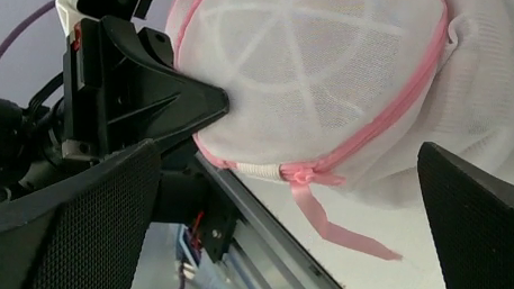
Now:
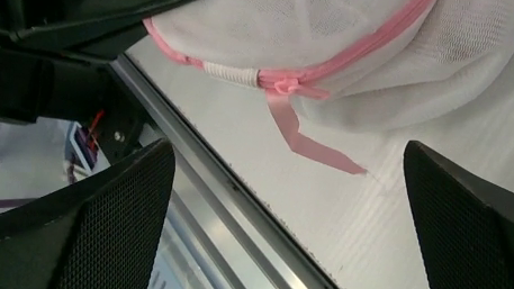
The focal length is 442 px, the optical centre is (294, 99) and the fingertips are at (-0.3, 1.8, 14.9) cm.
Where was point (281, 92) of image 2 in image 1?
[301, 182]
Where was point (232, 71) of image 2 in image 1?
[259, 168]
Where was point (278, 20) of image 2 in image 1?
[292, 122]
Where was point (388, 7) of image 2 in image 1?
[383, 98]
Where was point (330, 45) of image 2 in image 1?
[335, 137]
